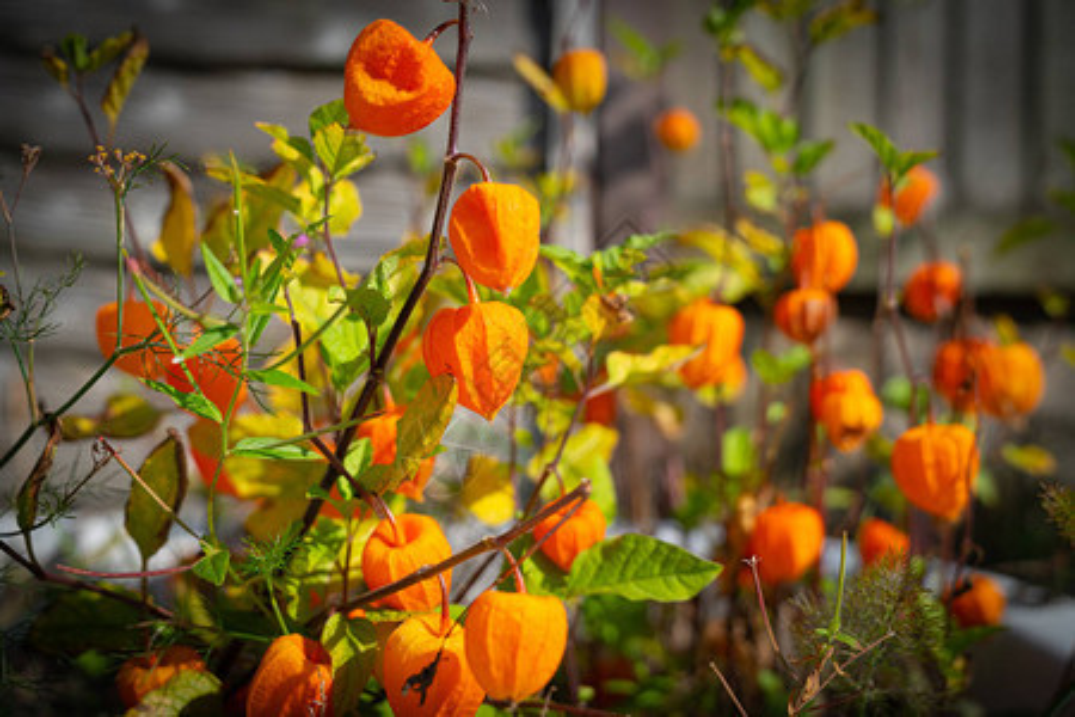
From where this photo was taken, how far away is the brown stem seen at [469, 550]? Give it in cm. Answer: Maybe 52.0 centimeters.
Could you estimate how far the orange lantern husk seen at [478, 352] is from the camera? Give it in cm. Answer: The depth is 52.6 centimeters.
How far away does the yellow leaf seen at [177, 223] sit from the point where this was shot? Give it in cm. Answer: It's roughly 65.8 centimeters from the lens.
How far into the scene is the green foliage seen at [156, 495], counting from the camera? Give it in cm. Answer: It's about 56.3 centimeters away.
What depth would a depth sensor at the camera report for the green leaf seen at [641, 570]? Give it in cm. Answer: Close to 59.0 centimeters.
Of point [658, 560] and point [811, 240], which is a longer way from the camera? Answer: The more distant is point [811, 240].
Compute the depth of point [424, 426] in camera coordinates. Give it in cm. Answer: 53.0 centimeters.
